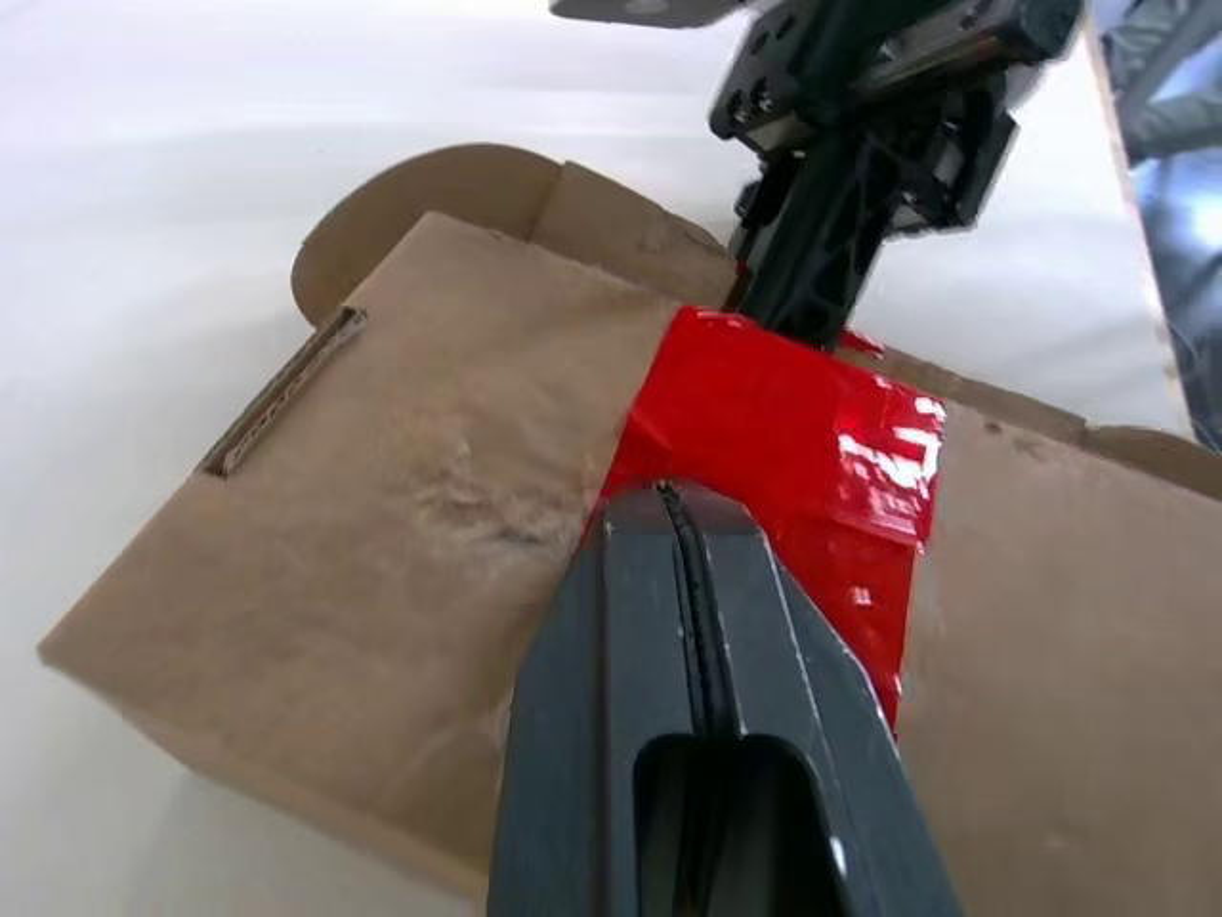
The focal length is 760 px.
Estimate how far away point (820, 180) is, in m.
0.149
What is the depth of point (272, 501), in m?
0.099
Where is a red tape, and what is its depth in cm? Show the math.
Pixel: (802, 430)
Edge pixels: (620, 438), (911, 558)
Size in pixels = √((911 - 620)² + (558 - 438)²) = 315 px
True size ≈ 4.3 cm
Distance from the camera = focal length × true size / size in pixels = 760 × 4.3 / 315 = 10.4 cm
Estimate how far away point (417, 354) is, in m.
0.117
